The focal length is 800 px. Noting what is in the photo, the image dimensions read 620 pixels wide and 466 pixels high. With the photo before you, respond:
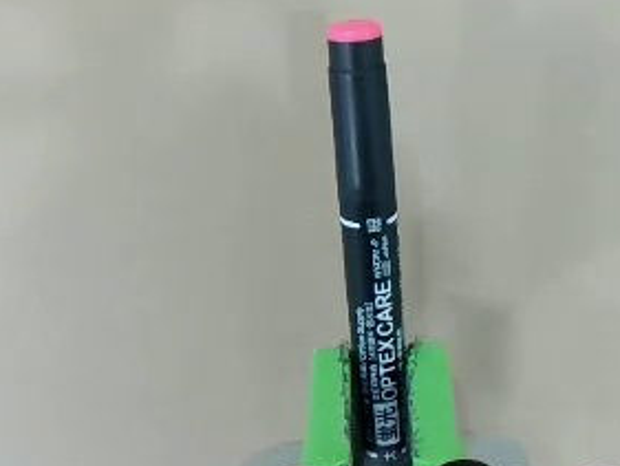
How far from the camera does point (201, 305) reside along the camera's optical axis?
18.6cm

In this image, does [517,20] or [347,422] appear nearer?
[347,422]

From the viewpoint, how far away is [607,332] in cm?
18.7

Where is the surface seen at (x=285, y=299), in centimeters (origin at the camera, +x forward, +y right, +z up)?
(18.5, -0.6, -1.5)

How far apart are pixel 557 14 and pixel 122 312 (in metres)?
0.120

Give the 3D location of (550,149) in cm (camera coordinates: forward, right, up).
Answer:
(17.0, 5.3, 1.8)

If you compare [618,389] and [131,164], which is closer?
[131,164]

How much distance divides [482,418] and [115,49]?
12.5 cm

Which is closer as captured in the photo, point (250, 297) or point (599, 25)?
point (599, 25)

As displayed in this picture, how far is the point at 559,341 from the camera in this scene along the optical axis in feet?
0.616

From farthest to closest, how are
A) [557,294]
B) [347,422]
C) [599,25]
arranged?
[557,294]
[599,25]
[347,422]

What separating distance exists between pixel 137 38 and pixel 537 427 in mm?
136

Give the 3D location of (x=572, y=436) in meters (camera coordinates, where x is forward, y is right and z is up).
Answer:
(0.198, 0.068, -0.054)

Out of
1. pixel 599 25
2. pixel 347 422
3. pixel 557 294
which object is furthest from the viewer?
pixel 557 294

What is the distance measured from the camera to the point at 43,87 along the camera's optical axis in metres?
0.167

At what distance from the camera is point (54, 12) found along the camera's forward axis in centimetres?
16.0

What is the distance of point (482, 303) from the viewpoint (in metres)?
0.184

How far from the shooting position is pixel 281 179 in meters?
0.174

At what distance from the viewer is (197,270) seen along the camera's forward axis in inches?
7.17

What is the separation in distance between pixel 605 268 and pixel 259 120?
88 mm

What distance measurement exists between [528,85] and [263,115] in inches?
2.25

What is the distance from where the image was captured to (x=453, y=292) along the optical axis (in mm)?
183

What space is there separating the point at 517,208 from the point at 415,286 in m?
0.029
